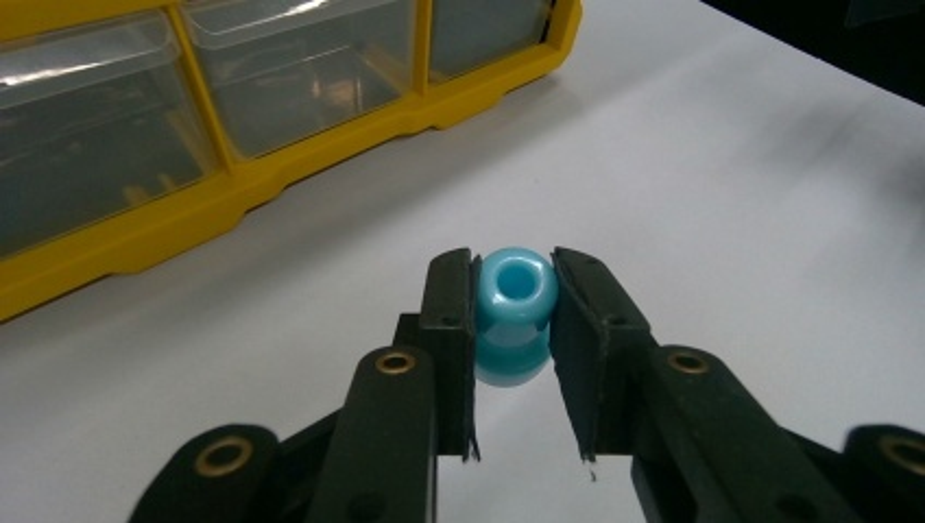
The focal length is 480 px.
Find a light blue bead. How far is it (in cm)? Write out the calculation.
Pixel: (518, 286)
Edges: (517, 249), (517, 384)
Apparent span = 384 - 249 = 135 px
Physical span ~ 2.9 cm
Depth = focal length * physical span / apparent span = 480 * 2.9 / 135 = 10.3 cm
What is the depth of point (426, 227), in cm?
25.9
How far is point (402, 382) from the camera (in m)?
0.07
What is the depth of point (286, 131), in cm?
24.3
